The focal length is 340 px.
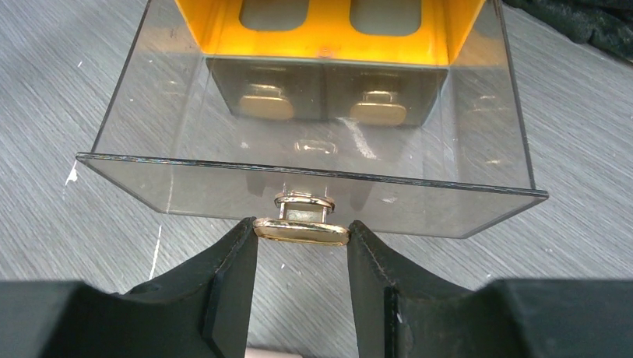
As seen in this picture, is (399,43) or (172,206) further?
(399,43)

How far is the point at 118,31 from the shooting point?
0.34 metres

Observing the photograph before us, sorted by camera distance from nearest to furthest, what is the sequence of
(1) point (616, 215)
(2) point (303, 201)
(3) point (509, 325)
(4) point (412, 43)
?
(3) point (509, 325), (2) point (303, 201), (4) point (412, 43), (1) point (616, 215)

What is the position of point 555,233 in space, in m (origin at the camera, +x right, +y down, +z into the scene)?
(0.173, 0.039, 0.244)

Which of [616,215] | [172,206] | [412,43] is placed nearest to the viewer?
[172,206]

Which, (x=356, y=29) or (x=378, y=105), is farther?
(x=378, y=105)

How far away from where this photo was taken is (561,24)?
11.95 inches

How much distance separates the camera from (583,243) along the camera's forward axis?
24.1 cm

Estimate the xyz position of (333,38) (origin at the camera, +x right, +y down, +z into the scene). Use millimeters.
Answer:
(11, -90, 218)

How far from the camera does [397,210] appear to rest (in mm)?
141

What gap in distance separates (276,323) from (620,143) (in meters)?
0.30

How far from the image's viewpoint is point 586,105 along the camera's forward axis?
11.15 inches

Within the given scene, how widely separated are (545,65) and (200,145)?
308mm

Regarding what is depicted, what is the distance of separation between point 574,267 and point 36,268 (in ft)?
1.29

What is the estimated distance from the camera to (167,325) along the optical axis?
0.171 feet

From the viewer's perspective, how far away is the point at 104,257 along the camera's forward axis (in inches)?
9.84

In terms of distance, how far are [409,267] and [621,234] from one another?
0.804 ft

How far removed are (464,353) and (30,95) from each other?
409 millimetres

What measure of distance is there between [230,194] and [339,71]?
0.12 metres

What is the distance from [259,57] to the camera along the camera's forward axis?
0.716 feet

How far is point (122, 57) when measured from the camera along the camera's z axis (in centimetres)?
32.6

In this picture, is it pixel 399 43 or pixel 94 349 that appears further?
pixel 399 43

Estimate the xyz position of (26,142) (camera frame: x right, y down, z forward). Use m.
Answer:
(-0.260, -0.033, 0.292)
